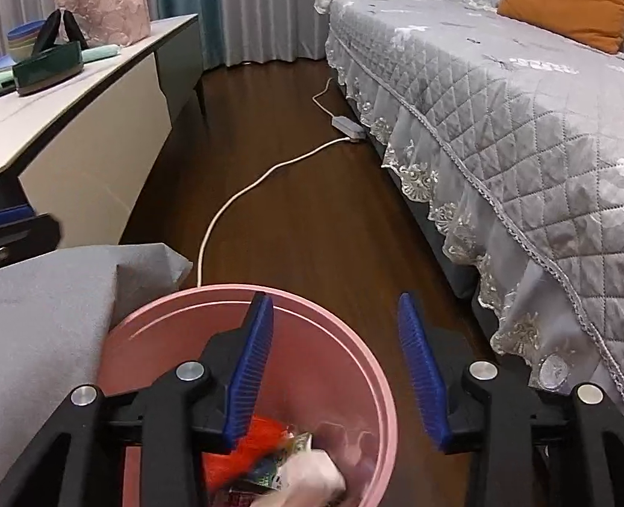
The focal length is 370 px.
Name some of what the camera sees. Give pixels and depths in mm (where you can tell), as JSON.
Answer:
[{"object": "pink bin", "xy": [190, 316], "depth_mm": 325}, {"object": "red plastic bag", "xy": [253, 444], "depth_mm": 377}, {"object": "white cabinet", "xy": [52, 117], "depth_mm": 333}, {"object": "white power cable", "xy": [238, 195]}, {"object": "white paper bag", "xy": [304, 479]}, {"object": "grey-cloth table", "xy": [34, 292], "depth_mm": 271}]

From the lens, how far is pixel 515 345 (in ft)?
1.26

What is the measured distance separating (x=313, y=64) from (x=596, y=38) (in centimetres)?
154.0

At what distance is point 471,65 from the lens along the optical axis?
40.5cm

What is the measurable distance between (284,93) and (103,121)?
1175mm

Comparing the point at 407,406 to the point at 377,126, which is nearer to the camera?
the point at 407,406

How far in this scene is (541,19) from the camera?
0.75 m

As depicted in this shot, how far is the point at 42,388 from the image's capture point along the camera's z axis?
0.673 feet

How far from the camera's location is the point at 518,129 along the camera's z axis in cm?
33.1

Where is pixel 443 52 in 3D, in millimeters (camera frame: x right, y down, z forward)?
(195, -299, 471)

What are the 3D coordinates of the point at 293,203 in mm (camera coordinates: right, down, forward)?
(-46, -119, 884)

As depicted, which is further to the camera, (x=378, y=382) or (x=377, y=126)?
(x=377, y=126)

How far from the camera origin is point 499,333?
39.3 centimetres

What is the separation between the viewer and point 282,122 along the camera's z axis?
1.25m

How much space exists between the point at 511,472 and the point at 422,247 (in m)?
0.73

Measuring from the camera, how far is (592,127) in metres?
0.25

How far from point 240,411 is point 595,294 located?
30.2cm
